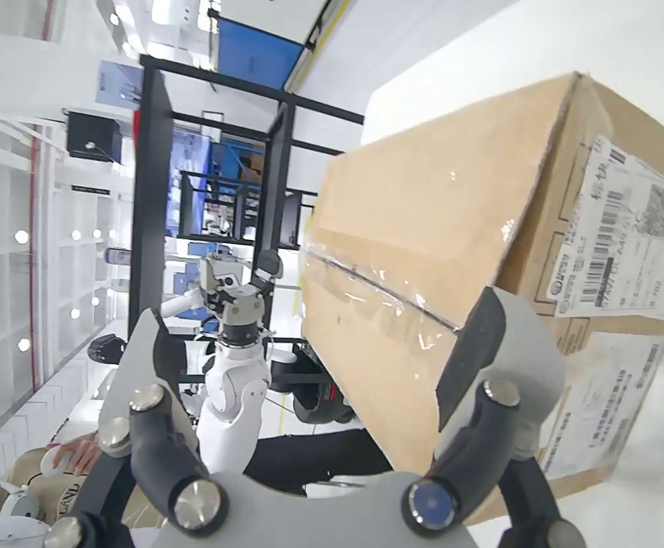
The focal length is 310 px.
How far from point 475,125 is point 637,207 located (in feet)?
0.315

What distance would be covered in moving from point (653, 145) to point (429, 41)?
1769 millimetres

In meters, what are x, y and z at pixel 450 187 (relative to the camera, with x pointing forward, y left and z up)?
(0.190, -0.071, 0.051)

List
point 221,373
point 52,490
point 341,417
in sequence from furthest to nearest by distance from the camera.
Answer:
point 341,417
point 52,490
point 221,373

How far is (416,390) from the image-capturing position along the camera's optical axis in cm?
20.5

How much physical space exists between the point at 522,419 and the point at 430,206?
0.510 ft

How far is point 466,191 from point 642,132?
0.089 meters

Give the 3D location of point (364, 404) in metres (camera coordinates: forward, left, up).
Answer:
(0.270, -0.026, -0.115)

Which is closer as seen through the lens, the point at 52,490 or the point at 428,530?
the point at 428,530

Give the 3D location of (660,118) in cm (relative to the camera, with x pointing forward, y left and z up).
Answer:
(21.3, -24.5, 11.6)

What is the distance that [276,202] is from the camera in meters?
0.833

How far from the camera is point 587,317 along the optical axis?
0.165 metres

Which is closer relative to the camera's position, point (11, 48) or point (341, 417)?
point (341, 417)

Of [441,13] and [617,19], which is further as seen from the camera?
[441,13]

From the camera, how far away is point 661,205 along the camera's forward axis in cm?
16.5

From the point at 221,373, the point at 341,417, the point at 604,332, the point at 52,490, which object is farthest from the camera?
the point at 341,417

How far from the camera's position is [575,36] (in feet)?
0.912

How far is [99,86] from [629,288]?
14.292 ft

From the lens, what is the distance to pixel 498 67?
1.199 ft

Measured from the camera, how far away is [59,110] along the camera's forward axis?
3.087 m

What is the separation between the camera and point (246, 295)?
1.634 feet

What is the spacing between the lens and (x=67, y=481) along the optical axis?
2.309ft

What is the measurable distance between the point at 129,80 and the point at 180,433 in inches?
165.08
